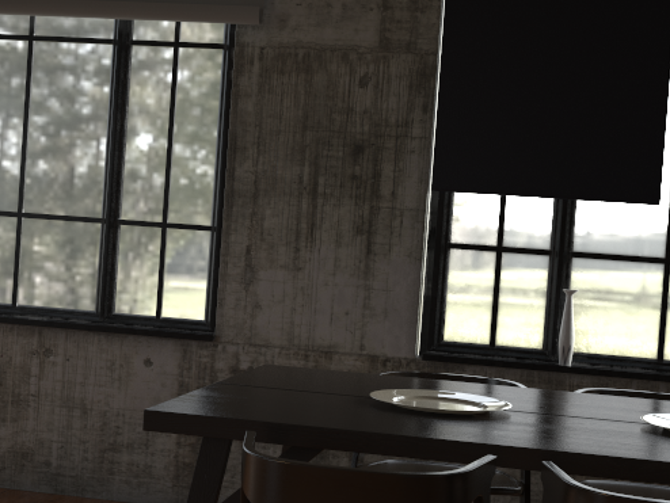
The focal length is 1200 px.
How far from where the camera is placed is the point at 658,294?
21.0ft

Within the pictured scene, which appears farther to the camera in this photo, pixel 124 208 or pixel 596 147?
pixel 124 208

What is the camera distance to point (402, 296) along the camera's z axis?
657cm

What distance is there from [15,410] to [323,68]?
266 centimetres

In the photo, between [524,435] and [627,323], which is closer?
[524,435]

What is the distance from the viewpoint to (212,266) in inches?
270

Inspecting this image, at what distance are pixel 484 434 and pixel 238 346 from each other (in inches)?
121

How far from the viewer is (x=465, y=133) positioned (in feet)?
21.4

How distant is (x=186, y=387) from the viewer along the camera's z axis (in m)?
6.80

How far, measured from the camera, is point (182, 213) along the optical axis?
272 inches

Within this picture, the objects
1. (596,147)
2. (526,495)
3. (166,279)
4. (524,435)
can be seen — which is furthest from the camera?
(166,279)

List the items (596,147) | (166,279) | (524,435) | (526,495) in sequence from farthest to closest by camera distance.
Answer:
(166,279) → (596,147) → (526,495) → (524,435)

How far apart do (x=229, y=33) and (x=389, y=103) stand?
1.02 meters

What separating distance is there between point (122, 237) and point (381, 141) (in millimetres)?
1621

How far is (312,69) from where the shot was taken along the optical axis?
6662 millimetres

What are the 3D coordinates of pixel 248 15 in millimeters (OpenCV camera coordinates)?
(-468, -1285, 6574)

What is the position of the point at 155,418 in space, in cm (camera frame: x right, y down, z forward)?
(-58, 54, 387)

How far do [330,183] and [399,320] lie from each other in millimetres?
846

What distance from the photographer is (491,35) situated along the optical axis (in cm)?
650

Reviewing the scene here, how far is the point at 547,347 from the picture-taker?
6.51m

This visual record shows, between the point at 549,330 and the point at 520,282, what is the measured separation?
1.00ft

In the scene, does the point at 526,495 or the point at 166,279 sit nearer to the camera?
the point at 526,495

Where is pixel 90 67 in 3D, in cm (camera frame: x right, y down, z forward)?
(-142, -107, 701)
